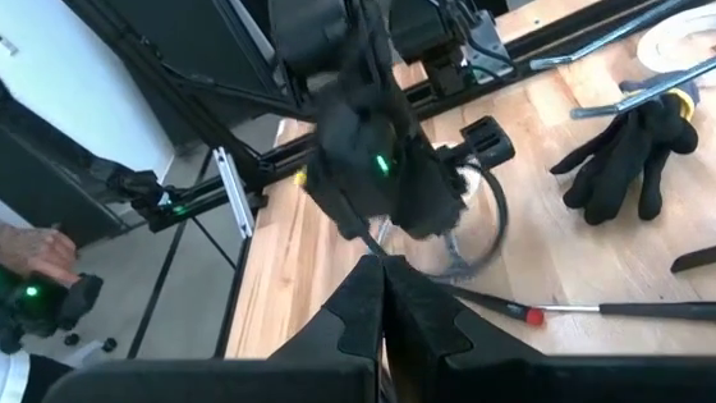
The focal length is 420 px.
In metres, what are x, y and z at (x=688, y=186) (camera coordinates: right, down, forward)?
(0.297, -0.014, 0.378)

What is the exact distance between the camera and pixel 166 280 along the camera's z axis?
2.16m

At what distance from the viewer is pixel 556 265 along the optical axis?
0.39 m

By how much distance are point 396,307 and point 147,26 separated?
9.855 feet

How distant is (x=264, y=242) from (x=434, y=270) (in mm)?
290

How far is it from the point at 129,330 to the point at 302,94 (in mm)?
2181

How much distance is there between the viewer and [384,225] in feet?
1.73

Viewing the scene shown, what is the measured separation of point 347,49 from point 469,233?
10.38 inches

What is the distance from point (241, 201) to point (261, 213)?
0.129 feet

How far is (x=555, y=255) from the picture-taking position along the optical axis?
399 mm

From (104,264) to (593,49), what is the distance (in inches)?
115.92

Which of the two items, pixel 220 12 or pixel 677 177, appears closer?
pixel 677 177

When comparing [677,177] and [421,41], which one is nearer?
[677,177]

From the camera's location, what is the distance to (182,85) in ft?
1.91

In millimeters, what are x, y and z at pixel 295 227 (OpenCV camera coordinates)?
(-94, 38, 620)

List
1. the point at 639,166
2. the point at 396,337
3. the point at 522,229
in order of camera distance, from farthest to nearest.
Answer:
the point at 522,229 → the point at 639,166 → the point at 396,337

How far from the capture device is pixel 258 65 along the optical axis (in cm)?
277.3

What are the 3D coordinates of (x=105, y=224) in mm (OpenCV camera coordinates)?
(-1708, 155, 2728)

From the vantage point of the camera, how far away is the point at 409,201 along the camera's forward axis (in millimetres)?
334

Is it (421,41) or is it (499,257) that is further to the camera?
(421,41)

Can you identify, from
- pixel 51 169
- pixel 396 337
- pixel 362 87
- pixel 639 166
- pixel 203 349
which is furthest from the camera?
pixel 51 169

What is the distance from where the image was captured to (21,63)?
88.04 inches

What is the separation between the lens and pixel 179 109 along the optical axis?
607 mm
